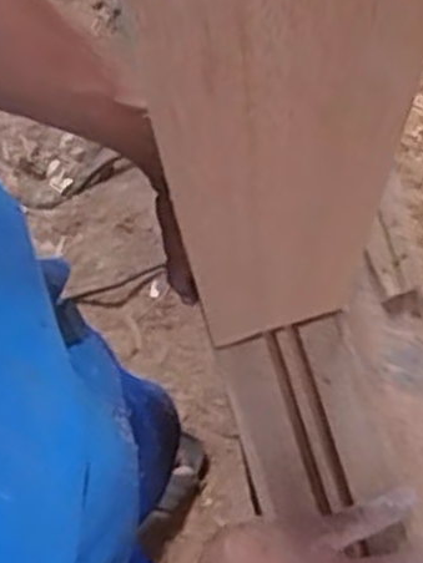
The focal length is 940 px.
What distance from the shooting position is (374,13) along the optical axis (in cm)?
29.5

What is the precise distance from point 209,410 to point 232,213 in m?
0.942

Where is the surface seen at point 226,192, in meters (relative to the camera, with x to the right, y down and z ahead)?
(0.007, -0.039, 0.407)

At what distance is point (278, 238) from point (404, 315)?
0.953 feet

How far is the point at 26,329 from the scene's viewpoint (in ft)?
1.523

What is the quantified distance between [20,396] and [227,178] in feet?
0.480

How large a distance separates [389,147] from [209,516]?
3.218 feet

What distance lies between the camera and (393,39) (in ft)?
1.035

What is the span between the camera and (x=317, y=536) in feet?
2.043

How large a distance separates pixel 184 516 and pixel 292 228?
0.921 meters

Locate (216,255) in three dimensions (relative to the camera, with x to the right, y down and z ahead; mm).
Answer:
(3, -13, 483)

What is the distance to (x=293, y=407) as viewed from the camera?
0.684 m

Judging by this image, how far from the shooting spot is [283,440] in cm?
68.0

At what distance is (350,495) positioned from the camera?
2.169 ft

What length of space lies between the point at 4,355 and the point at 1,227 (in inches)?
2.44

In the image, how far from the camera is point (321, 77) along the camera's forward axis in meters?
0.328

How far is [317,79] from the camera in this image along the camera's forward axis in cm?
32.8

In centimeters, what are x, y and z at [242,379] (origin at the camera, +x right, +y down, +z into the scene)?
(2.4, 7.2, 69.4)
